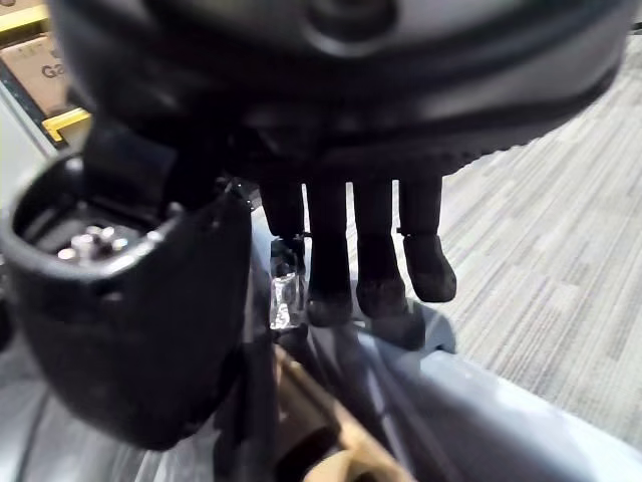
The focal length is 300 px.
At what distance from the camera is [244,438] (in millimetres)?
94

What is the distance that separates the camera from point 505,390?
122 millimetres

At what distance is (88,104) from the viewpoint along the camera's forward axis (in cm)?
5.5

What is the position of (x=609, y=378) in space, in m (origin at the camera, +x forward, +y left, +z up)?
(0.559, -0.529, -0.243)

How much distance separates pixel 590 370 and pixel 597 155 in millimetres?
806

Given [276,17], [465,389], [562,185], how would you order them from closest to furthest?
[276,17]
[465,389]
[562,185]

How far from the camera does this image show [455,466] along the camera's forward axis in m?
0.108

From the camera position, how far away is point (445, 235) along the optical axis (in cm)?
97.0

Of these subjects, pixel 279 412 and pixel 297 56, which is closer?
pixel 297 56

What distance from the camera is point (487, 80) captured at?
51 millimetres

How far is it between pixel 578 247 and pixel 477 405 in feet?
2.920

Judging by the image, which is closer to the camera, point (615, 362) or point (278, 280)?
point (278, 280)

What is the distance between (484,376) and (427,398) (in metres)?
0.026

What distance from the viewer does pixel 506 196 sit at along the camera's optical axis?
100.6cm

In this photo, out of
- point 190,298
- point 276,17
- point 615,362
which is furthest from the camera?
point 615,362

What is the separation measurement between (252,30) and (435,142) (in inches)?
1.54

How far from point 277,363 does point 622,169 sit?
126.9cm

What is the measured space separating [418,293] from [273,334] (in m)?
0.054

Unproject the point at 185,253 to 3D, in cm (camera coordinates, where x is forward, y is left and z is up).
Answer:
(6.1, 3.0, -0.1)

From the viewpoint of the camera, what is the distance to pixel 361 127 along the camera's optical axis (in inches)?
2.26

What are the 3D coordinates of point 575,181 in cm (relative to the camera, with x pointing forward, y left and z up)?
(95.2, -78.4, 21.8)

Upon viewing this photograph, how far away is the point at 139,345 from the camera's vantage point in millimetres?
65

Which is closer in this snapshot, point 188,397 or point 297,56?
point 297,56
